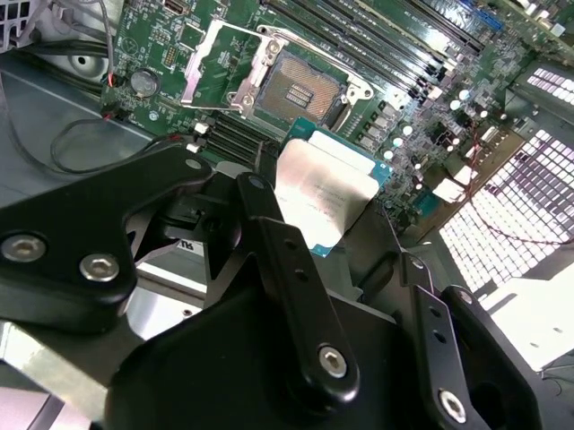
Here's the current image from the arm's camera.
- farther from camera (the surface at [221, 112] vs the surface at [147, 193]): The surface at [221, 112].
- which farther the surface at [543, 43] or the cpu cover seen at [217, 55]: The cpu cover seen at [217, 55].
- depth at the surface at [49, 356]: 0.06 m.
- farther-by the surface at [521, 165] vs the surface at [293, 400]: 0.21 m.
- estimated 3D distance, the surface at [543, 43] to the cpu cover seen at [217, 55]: 0.22 m.
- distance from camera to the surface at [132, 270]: 0.07 m.
